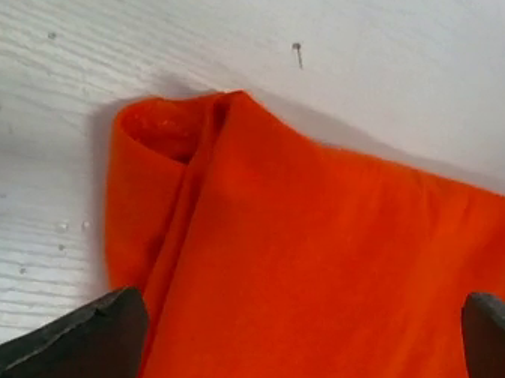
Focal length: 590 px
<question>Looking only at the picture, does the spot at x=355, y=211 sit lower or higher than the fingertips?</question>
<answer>higher</answer>
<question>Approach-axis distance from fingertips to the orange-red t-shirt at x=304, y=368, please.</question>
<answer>1 inch</answer>
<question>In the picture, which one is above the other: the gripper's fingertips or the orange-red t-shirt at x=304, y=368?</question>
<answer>the gripper's fingertips</answer>
